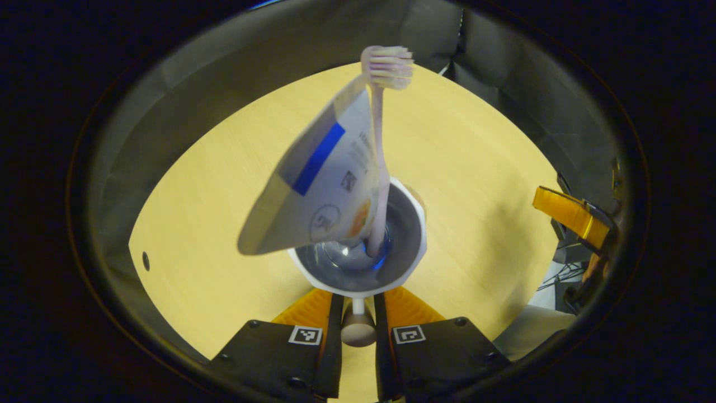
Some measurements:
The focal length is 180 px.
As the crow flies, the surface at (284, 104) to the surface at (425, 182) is 347 mm.
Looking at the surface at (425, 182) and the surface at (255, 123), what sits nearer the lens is the surface at (425, 182).
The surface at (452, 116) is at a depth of 303 mm.
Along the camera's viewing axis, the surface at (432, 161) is 267 mm out.
